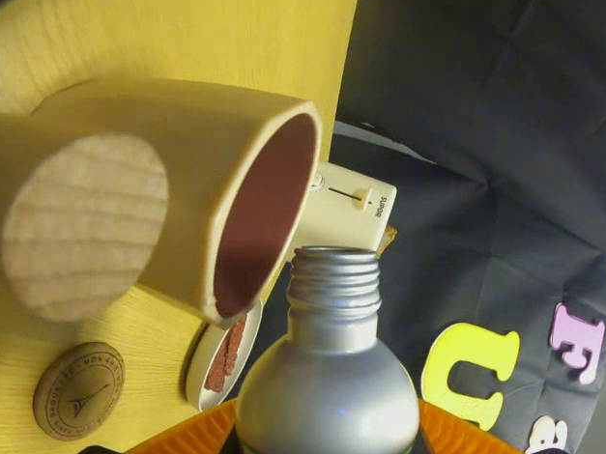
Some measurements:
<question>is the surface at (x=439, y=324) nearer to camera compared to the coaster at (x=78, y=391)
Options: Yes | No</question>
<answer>No</answer>
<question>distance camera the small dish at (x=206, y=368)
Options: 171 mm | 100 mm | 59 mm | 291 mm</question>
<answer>291 mm</answer>
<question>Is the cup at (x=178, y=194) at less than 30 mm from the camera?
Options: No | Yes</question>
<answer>No</answer>
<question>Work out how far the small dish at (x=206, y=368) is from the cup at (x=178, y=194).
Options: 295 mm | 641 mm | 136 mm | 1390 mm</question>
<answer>295 mm</answer>
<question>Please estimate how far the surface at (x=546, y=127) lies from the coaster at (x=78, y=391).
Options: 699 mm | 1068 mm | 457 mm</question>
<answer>1068 mm</answer>
